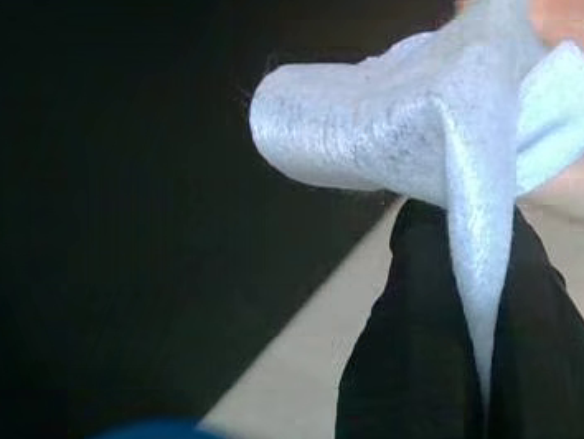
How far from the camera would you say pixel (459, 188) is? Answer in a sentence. The range from the camera to pixel (459, 188) is 74 mm.
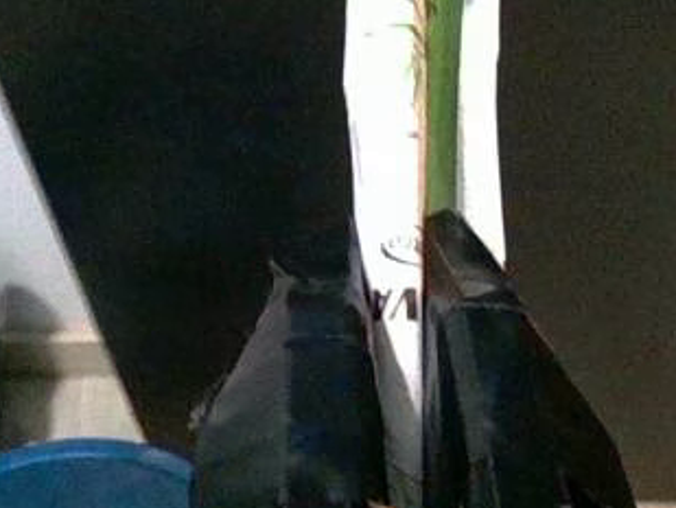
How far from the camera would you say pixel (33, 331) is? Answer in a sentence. The range from the camera to pixel (33, 331) is 835 mm.
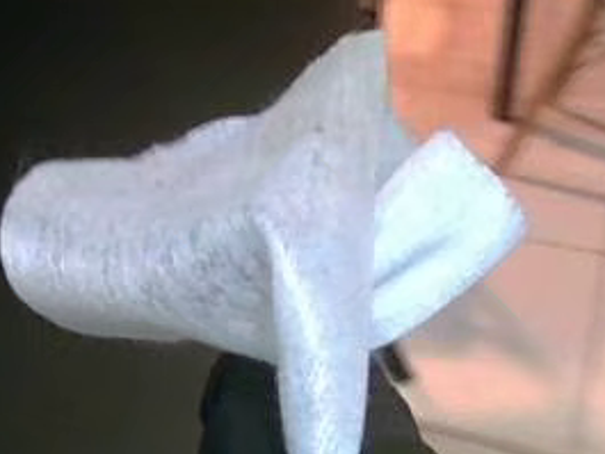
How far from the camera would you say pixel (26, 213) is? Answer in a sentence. The range from the camera to pixel (26, 213) is 103 mm.
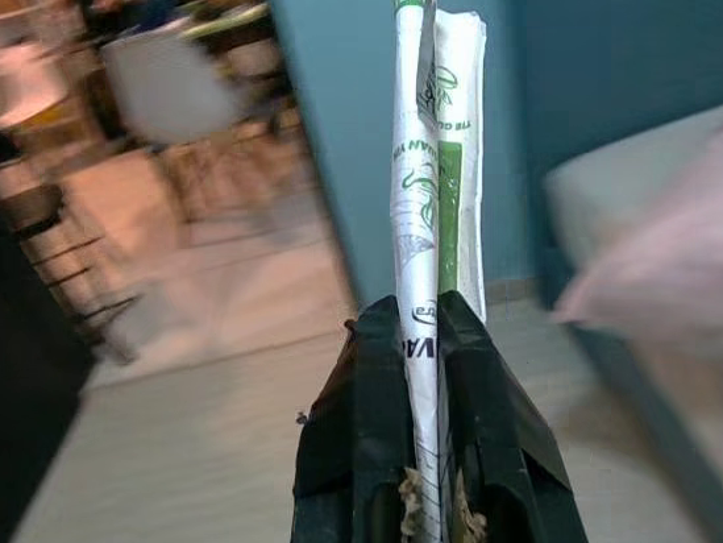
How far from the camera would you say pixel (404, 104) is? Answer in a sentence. The range from the camera to pixel (404, 104) is 105 mm.
